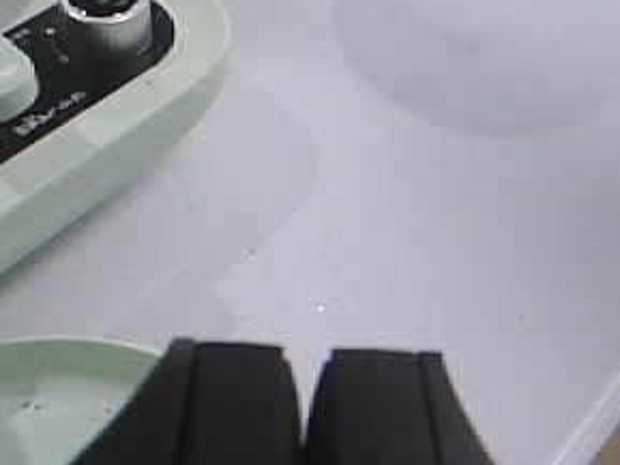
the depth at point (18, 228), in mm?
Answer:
About 356 mm.
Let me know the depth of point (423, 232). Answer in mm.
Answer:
About 429 mm.
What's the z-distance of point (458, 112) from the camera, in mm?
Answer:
About 471 mm.
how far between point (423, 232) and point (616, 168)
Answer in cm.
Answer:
About 9.7 cm.
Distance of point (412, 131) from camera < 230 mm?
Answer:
No.
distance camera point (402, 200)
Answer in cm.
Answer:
About 43.9 cm.
